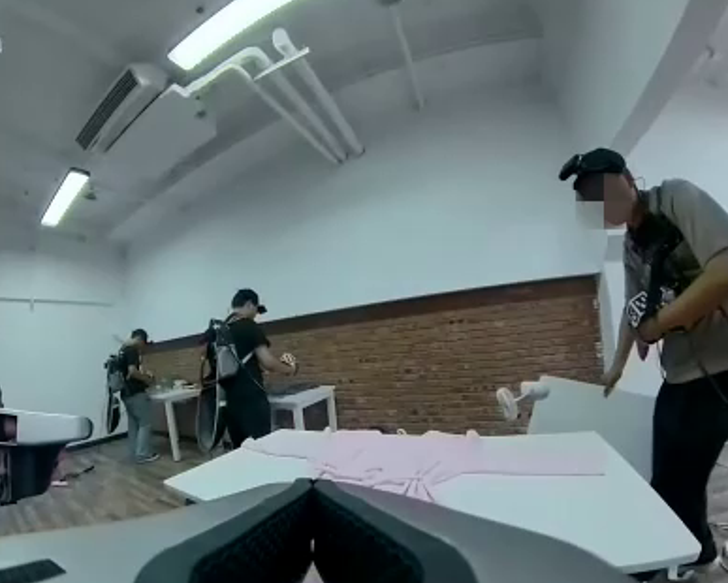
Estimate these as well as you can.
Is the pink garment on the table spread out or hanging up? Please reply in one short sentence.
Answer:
It is spread out on the table.
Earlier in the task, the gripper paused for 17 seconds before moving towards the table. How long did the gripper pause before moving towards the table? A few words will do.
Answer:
17 seconds
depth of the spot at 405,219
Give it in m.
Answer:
about 2.30 metres
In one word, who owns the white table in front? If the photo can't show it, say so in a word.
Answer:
Unknown
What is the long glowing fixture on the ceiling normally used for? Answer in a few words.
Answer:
Lighting the room
